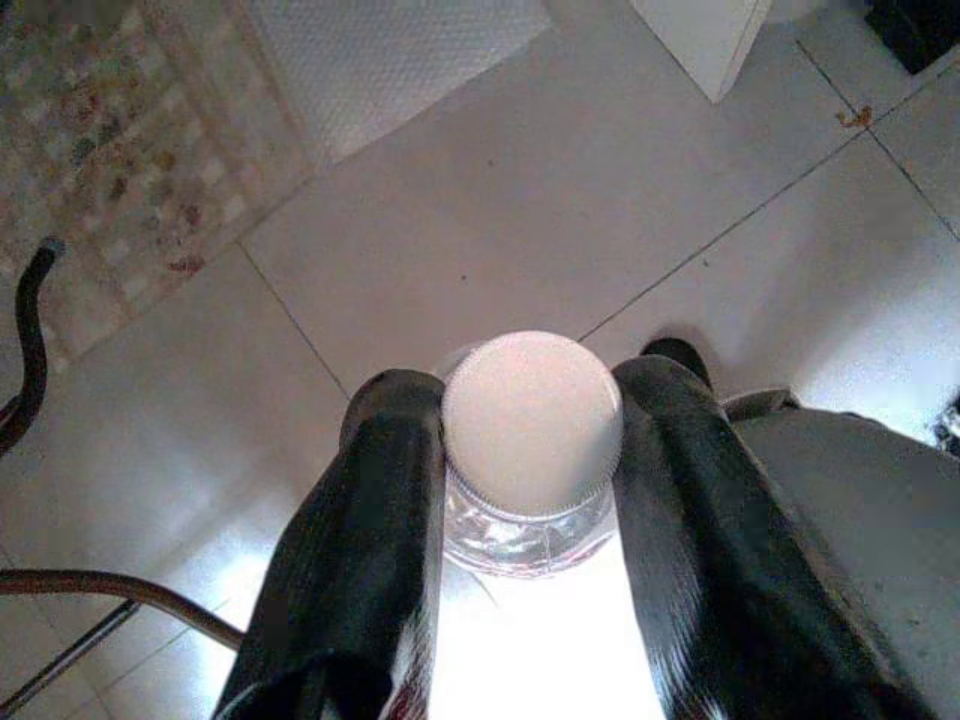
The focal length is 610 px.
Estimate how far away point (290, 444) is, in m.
0.72
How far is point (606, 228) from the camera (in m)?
0.62
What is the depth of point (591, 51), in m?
0.61
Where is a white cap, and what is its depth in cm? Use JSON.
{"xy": [531, 404], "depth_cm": 8.9}
